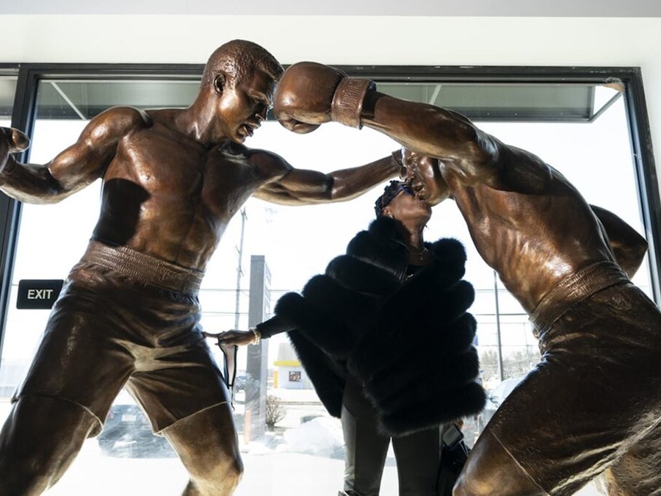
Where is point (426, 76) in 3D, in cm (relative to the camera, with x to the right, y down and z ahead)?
(55, -99, 370)

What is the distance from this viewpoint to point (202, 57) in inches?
141

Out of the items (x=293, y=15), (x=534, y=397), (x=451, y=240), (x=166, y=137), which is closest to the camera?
(x=534, y=397)

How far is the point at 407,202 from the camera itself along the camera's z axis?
240cm

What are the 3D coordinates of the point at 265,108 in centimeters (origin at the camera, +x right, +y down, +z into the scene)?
(-21, -45, 204)

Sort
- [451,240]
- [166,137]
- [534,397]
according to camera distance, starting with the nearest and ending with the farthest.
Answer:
[534,397], [166,137], [451,240]

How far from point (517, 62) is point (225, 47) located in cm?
224

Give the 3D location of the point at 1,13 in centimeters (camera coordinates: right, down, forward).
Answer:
(-165, -117, 311)

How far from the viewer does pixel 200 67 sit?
3617mm

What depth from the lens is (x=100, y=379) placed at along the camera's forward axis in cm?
171

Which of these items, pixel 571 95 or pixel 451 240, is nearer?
pixel 451 240

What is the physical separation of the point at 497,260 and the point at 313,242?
6.16 feet

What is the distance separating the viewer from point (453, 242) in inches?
93.5

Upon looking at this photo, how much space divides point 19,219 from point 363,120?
2.71m

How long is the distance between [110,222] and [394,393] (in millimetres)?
1066

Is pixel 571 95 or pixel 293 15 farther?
pixel 571 95

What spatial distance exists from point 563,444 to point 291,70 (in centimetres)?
106

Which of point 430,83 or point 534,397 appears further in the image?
point 430,83

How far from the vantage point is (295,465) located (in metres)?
3.20

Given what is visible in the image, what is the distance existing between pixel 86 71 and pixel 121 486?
231 centimetres

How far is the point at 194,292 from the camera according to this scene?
2.00 m

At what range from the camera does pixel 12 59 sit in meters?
3.63

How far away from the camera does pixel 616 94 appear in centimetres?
384
